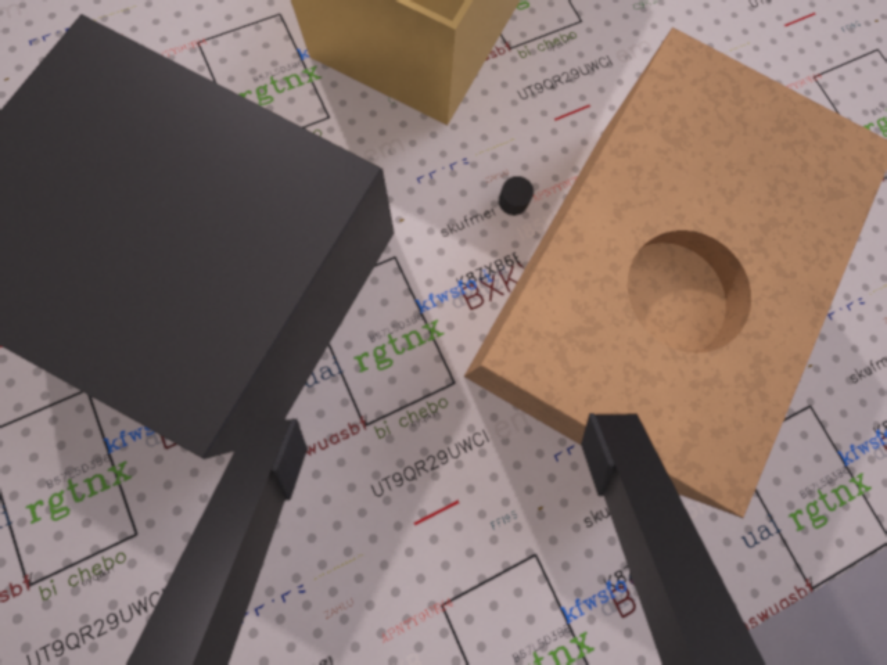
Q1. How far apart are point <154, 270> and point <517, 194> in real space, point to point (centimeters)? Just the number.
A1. 18

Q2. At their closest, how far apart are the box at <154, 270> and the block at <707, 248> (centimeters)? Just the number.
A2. 7

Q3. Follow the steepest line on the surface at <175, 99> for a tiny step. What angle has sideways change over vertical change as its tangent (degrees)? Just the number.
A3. 90

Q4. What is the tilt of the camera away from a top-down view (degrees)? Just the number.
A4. 10

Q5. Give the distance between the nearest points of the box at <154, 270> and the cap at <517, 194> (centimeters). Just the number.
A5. 7

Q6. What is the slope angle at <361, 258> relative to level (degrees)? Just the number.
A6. 90

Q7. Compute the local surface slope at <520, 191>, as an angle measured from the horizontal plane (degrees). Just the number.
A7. 0

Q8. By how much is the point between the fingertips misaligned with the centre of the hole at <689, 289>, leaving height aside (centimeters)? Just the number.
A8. 11

